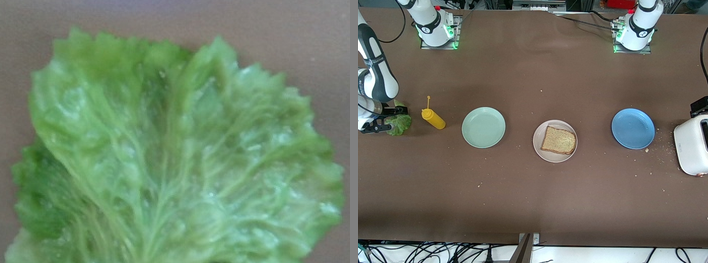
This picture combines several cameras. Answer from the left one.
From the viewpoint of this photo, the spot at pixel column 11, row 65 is 0.137 m away.
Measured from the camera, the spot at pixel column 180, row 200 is 0.131 m away.
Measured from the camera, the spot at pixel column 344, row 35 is 0.132 m away.
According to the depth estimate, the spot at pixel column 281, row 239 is 0.136 m from the camera.
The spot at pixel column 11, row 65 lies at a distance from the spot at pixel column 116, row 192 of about 0.057 m.
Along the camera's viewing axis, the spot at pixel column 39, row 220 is 0.148 m out.
